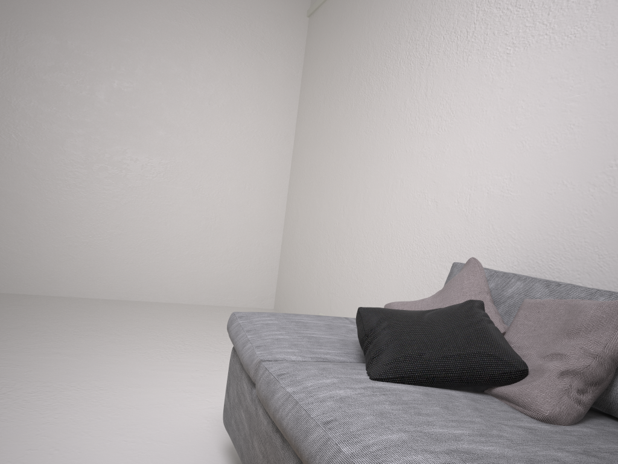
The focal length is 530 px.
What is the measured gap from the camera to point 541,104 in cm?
221

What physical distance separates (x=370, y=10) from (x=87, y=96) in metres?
2.52

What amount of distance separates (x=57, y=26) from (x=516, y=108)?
13.0ft

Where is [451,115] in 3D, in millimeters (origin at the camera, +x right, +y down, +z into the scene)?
(634, -617, 2809)

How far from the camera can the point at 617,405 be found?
1.29 m

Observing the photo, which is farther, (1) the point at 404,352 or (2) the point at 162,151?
(2) the point at 162,151

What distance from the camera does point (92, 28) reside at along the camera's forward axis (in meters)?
4.59

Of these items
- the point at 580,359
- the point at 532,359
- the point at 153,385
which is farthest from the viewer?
the point at 153,385

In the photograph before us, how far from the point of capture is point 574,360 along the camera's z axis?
128 centimetres

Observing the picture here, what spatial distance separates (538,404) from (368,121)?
9.18 feet

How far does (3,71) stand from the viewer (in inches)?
172

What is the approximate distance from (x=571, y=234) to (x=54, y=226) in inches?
163

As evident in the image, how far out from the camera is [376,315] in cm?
159

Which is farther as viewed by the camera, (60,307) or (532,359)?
(60,307)

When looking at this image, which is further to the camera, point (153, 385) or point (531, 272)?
point (153, 385)

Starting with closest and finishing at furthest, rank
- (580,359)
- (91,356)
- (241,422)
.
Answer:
(580,359)
(241,422)
(91,356)

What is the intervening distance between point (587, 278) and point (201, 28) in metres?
4.22

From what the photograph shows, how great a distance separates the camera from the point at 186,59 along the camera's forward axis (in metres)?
4.90

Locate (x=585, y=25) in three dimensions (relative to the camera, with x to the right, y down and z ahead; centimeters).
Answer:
(97, -79, 204)

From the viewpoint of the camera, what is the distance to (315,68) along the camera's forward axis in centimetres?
494

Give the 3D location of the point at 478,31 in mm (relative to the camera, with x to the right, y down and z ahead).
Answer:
(740, -1000, 2665)

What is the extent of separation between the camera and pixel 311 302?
14.3 ft

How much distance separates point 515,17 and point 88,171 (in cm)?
370
